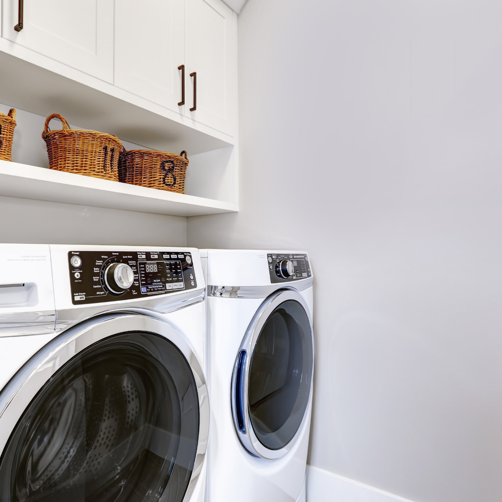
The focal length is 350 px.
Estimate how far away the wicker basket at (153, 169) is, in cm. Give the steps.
Edges: (118, 162), (185, 172)
Actual size ≈ 26.5 cm
Apparent size = √((185 − 118)² + (172 − 162)²) = 68 px
Distance from the camera = focal length × actual size / apparent size = 350 × 26.5 / 68 = 136.4 cm
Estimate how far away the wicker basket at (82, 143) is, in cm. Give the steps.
Edges: (42, 134), (121, 150)
Actual size ≈ 25.7 cm
Apparent size = √((121 − 42)² + (150 − 134)²) = 81 px
Distance from the camera = focal length × actual size / apparent size = 350 × 25.7 / 81 = 111.0 cm
